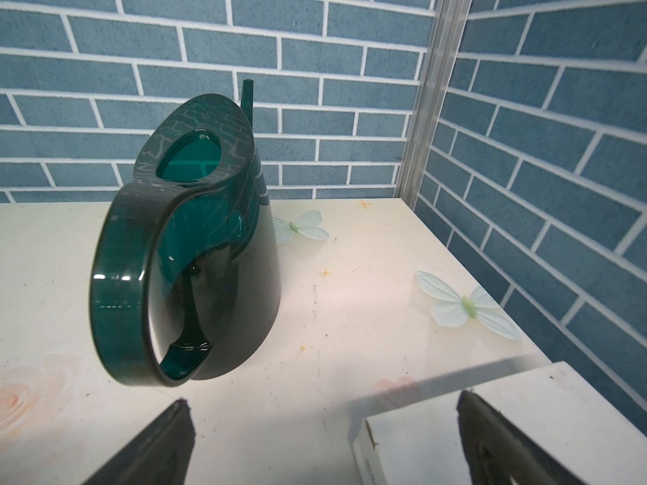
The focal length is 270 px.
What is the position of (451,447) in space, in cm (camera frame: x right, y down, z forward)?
(6.9, 10.4, 14.6)

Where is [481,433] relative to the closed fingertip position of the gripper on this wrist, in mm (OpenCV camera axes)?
(43, -6, -22)

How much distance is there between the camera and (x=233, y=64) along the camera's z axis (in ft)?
1.252

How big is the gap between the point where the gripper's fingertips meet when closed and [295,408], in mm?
119

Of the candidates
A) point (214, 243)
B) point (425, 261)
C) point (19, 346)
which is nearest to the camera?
point (214, 243)

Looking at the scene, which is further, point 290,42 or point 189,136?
point 290,42

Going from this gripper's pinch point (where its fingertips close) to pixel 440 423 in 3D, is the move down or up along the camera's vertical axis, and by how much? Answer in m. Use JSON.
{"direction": "down", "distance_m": 0.044}

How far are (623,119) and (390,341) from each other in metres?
0.255

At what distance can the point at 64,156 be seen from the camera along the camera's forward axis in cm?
39.5

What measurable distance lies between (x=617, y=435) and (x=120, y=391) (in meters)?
0.322

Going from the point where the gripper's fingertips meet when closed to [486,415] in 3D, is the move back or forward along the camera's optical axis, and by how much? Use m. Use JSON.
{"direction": "back", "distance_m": 0.021}

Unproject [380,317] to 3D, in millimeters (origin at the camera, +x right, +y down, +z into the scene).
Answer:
(57, 71, 273)

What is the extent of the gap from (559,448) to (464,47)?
44.3 cm

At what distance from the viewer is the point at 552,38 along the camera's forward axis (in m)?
0.278

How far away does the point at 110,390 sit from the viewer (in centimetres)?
19.3

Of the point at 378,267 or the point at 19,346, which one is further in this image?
the point at 378,267

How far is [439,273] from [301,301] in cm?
17.7

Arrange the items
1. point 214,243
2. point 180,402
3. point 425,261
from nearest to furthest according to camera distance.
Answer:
point 180,402, point 214,243, point 425,261

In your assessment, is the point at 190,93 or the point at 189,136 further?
the point at 190,93

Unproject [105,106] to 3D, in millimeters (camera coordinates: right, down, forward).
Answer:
(-299, -173, 373)

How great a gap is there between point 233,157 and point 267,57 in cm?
27.9

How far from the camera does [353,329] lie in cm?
25.7

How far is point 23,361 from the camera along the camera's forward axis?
0.672 feet

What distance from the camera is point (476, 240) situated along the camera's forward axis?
15.24 inches

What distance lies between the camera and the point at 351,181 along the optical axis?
515 millimetres

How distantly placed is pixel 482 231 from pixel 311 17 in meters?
0.356

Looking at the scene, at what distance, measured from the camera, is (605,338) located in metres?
0.244
